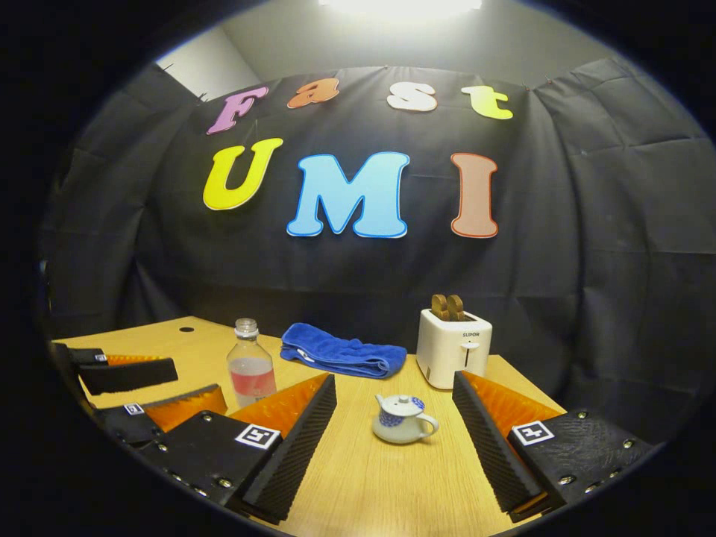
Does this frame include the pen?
no

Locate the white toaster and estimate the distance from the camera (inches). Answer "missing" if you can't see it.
column 451, row 347, 16.2 inches

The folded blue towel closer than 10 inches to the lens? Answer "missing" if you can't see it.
no

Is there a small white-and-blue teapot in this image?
yes

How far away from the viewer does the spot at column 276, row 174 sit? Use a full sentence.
In this image, the depth of the spot at column 276, row 174 is roughly 27.4 inches.

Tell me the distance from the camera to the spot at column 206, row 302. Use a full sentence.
The depth at the spot at column 206, row 302 is 28.3 inches.

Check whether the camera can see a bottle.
yes

